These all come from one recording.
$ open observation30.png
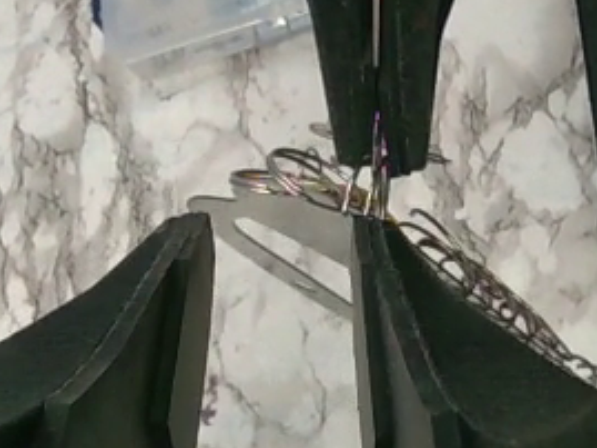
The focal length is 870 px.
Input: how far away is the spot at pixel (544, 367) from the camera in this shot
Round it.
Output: 9 centimetres
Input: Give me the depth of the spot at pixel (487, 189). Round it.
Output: 46 centimetres
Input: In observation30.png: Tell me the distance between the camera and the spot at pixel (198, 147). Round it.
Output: 52 centimetres
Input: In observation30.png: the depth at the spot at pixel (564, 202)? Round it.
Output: 45 centimetres
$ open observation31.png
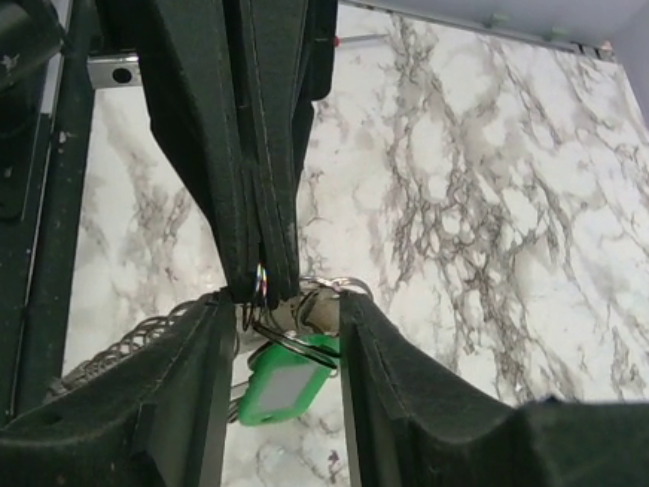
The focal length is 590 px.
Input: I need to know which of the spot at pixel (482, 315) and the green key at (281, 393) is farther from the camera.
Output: The spot at pixel (482, 315)
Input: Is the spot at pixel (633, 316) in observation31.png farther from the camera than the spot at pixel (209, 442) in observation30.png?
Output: Yes
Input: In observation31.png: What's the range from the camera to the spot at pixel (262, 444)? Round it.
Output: 45 centimetres
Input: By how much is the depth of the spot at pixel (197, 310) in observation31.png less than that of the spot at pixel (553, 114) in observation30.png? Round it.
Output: 34 centimetres
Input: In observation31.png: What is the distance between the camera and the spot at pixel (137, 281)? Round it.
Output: 48 centimetres
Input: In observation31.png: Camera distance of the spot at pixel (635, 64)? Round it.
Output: 84 centimetres
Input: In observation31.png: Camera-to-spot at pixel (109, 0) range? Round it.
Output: 17 centimetres
